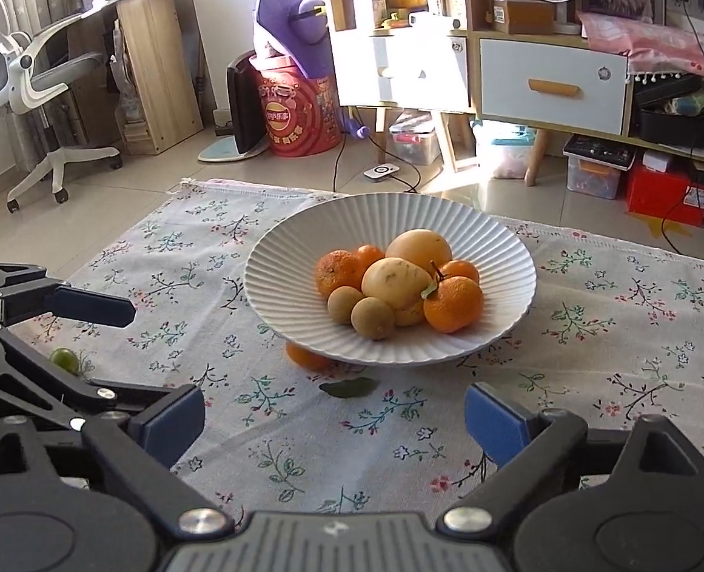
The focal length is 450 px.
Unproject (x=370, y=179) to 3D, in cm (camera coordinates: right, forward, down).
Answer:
(5.2, 124.2, -29.7)

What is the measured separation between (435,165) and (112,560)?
4.343 feet

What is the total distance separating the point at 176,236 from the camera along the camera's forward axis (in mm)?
470

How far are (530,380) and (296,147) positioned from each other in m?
1.303

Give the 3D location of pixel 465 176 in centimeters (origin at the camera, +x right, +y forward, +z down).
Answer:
(32.2, 122.3, -30.9)

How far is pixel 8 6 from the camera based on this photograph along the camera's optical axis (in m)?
1.355

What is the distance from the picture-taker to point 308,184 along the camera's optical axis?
1272mm

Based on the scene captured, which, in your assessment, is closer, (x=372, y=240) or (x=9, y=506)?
(x=9, y=506)

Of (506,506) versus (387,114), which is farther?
(387,114)

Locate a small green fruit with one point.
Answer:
(65, 359)

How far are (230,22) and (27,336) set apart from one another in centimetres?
160.1

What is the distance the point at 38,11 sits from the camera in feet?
5.242

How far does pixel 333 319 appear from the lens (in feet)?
1.003

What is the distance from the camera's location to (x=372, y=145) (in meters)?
1.412

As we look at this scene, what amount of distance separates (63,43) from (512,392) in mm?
2420

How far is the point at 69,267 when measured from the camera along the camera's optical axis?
111.9 centimetres

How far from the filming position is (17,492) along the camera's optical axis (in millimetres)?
48

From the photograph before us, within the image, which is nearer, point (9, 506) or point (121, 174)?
point (9, 506)
